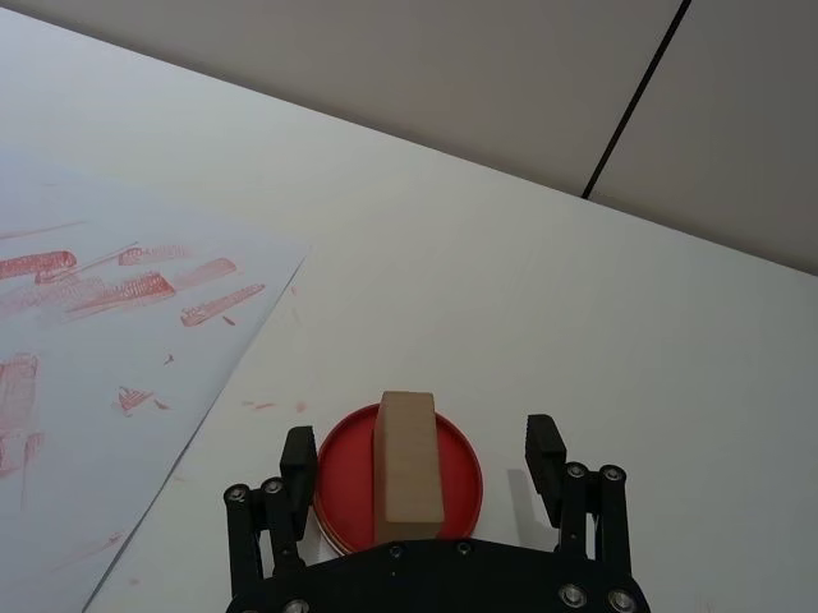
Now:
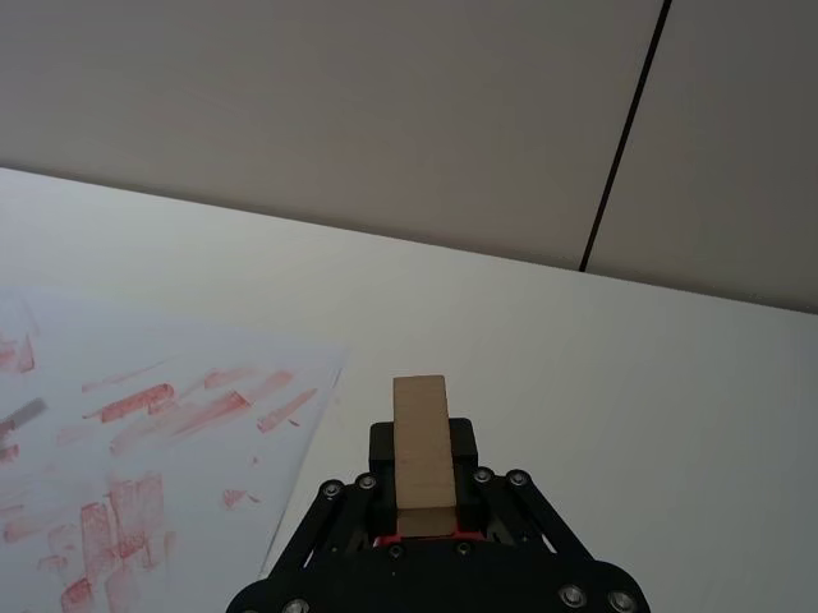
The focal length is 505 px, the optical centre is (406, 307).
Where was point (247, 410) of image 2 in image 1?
[169, 297]
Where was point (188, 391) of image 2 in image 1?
[95, 264]
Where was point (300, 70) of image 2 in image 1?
out of view
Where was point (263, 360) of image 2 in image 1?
[200, 243]
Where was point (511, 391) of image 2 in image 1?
[501, 321]
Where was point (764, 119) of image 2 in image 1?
out of view
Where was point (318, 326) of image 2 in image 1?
[276, 215]
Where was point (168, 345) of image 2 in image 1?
[77, 207]
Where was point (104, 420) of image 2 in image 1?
out of view
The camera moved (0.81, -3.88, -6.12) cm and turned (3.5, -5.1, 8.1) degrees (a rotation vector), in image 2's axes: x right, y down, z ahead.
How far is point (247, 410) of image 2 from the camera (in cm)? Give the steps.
In image 1: (169, 297)
Lens distortion: small
With the camera's turn undone = (169, 297) rotated by (-3.5, 5.1, -8.1) degrees = (224, 357)
Disparity in y = 357 - 410 = -53 px
Pixels from centre = 357 - 307 = 50 px
Depth = (focal length × move down - pixels from centre × move ahead) / disparity = (505 × (-3.88) - 50 × (-6.12)) / (-53) = (-1959.4 - (-306)) / (-53) = -1653.4 / (-53) = 31.2 cm
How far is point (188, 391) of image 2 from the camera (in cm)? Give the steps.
In image 1: (95, 264)
Lens distortion: small
With the camera's turn undone = (95, 264) rotated by (-3.5, 5.1, -8.1) degrees = (153, 335)
Disparity in y = 335 - 391 = -56 px
Pixels from centre = 335 - 307 = 28 px
Depth = (focal length × move down - pixels from centre × move ahead) / disparity = (505 × (-3.88) - 28 × (-6.12)) / (-56) = (-1959.4 - (-171.36)) / (-56) = -1788.04 / (-56) = 31.9 cm
